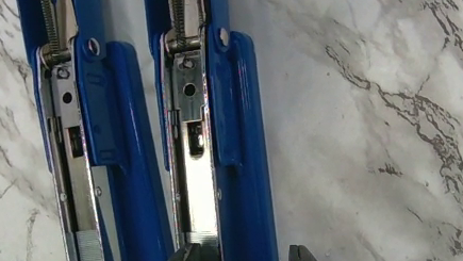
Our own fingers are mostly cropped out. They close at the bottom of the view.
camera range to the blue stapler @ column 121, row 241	167 mm
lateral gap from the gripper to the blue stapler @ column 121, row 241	left: 46 mm
